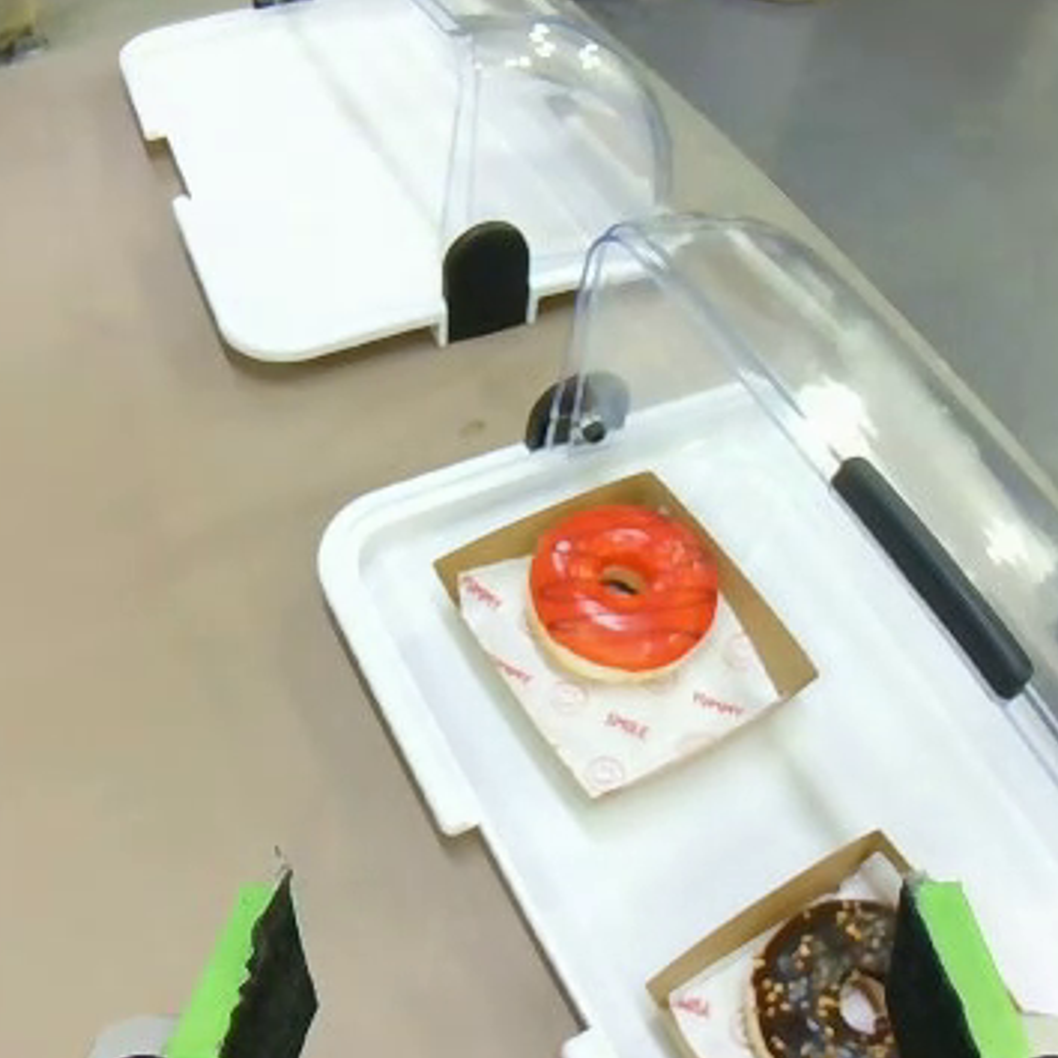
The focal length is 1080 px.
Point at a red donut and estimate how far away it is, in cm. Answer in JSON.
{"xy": [623, 584], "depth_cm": 50.9}
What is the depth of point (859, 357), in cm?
45.2
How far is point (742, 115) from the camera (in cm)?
255.1
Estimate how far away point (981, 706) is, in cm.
52.6
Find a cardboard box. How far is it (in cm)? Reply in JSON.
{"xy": [784, 659], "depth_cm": 50.1}
